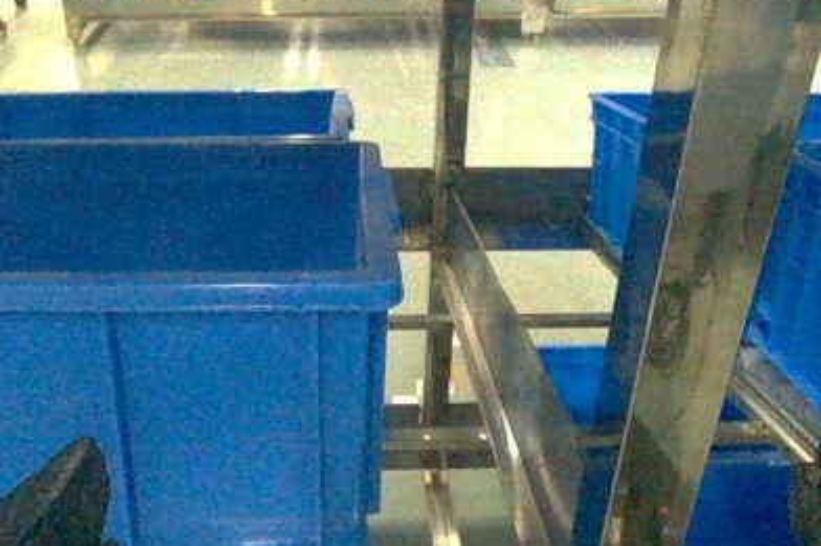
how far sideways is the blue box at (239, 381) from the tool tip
It's 8 cm to the left.
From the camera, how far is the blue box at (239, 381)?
Around 41 cm.
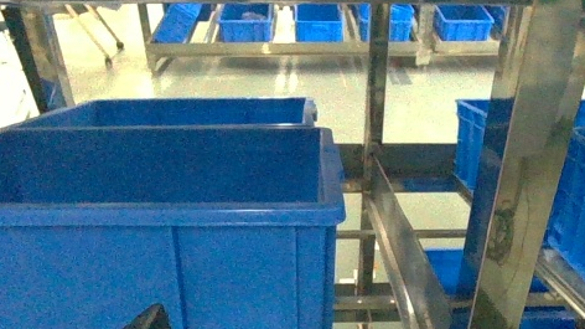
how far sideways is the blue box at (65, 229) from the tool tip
It's 22 cm to the left.
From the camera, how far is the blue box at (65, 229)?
Around 39 cm.
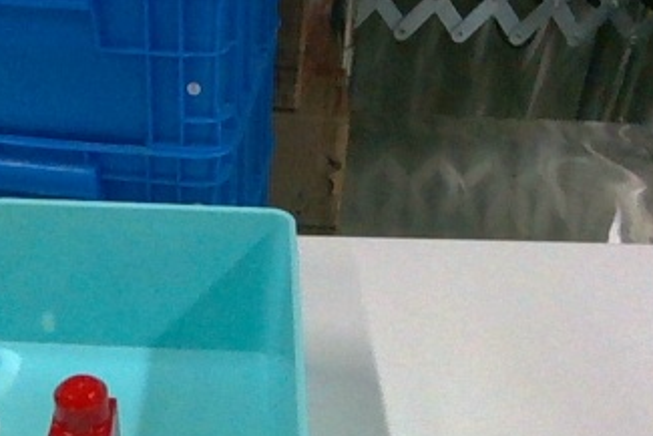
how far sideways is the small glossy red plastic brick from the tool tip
It's 9 cm to the left.
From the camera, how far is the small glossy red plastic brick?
Around 38 cm.
